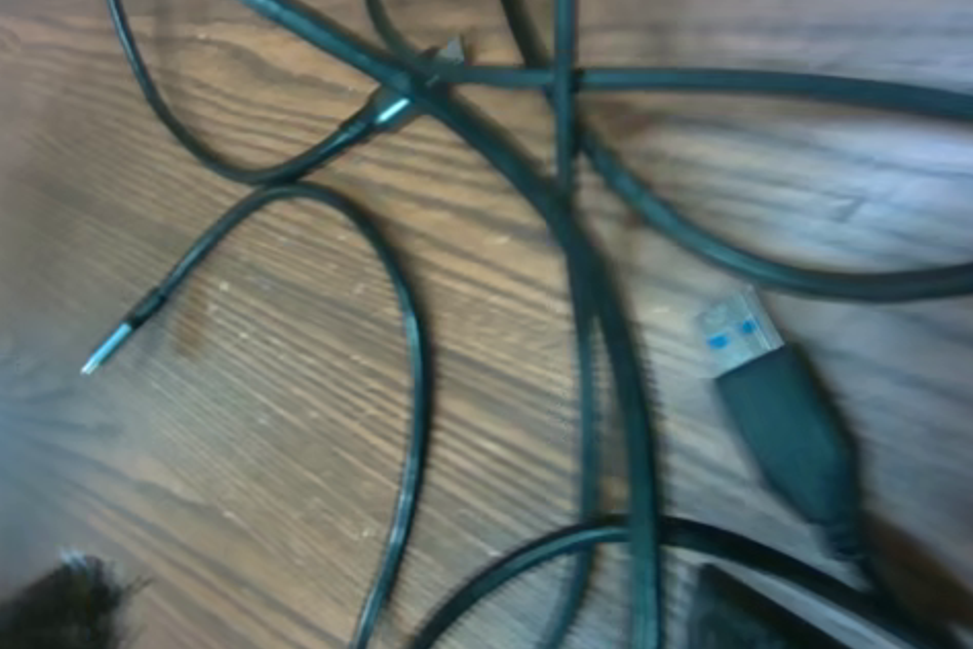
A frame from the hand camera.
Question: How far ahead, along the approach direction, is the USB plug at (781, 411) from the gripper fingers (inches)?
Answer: ~1.1 inches

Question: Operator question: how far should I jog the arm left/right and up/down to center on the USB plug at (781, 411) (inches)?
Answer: 2.5 inches right; 0.5 inches up

